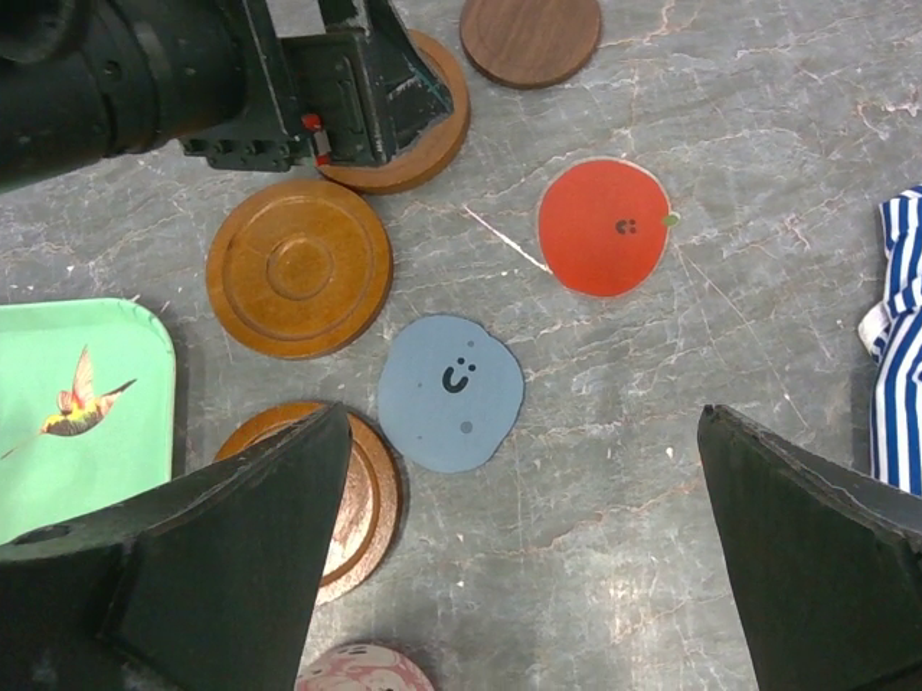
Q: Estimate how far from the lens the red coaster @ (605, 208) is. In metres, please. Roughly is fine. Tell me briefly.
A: Close to 0.37 m.
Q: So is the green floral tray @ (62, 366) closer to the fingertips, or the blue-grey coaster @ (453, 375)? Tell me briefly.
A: closer: the blue-grey coaster
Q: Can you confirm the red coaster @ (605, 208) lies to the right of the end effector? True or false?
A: True
